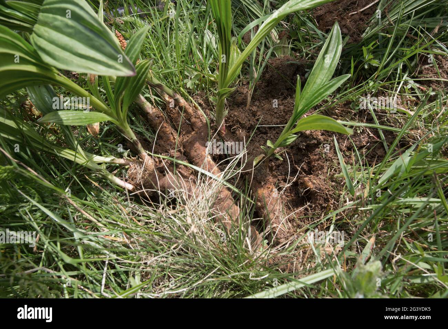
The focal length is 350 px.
distance camera to the broad green leaf near (74, 117) ... 50.2 centimeters
camera-nearest of the exposed root near (271, 210) and the surface at (316, 36) ... The exposed root near (271, 210)
the green stem near (220, 111) range from camera ... 61.2 centimeters
the green stem near (220, 111) ↔ the surface at (316, 36) distance ... 26.2 centimeters
the lance-shaped leaf near (322, 74) depth estimate ... 54.0 centimeters
range delta the surface at (419, 116) minus the surface at (311, 99) ... 8.1 centimeters
